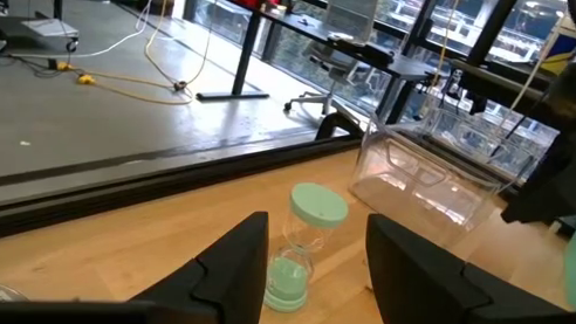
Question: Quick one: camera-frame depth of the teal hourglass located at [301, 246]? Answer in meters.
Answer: 0.29 m

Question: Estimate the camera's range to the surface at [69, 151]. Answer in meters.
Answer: 1.83 m

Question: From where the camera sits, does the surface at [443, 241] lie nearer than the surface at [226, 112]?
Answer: yes

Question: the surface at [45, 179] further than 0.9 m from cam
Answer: yes

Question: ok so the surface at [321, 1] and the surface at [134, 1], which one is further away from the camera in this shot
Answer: the surface at [134, 1]

